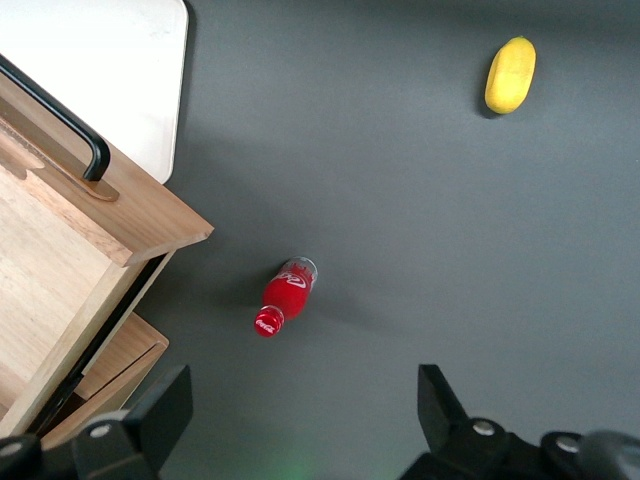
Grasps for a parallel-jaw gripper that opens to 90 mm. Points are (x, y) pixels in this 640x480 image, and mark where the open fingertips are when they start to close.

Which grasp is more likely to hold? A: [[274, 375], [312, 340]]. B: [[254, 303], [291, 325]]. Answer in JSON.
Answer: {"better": "B", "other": "misses"}

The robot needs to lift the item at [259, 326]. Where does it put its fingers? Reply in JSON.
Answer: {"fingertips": [[253, 303], [292, 325]]}

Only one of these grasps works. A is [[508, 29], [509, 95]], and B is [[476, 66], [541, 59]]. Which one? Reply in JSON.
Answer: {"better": "B", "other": "finger_hits_object"}

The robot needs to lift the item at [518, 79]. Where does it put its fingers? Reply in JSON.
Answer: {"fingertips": [[480, 71], [532, 82]]}

